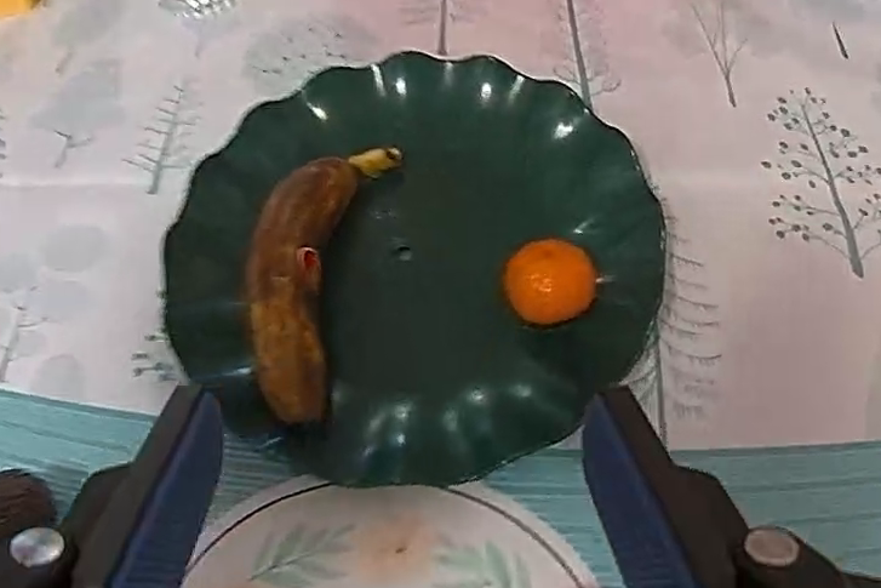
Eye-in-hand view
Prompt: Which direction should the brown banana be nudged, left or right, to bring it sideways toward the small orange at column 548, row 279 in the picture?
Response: right

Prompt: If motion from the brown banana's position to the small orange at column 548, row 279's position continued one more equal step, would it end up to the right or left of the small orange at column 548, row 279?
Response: right

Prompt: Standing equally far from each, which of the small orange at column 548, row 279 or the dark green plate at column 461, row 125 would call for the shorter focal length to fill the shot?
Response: the dark green plate

